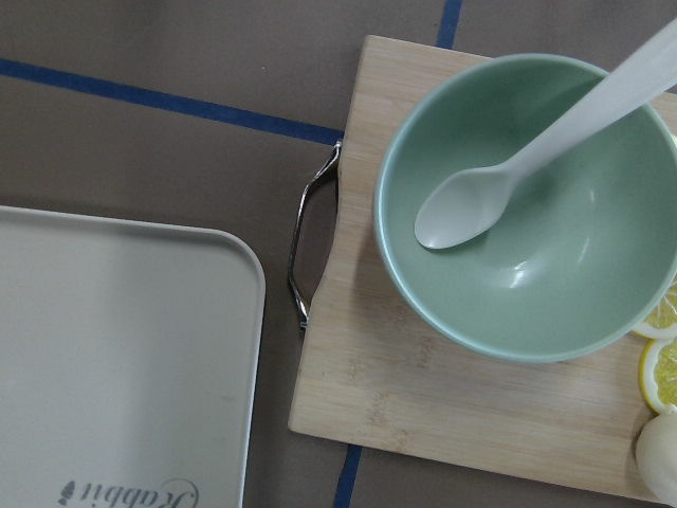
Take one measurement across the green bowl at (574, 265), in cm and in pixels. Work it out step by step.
Real size ≈ 13.4 cm
Opposite edges: (525, 55), (525, 361)
Size in the image = 361 - 55 = 306 px
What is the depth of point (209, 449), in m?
0.31
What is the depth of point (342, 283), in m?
0.29
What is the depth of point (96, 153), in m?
0.30
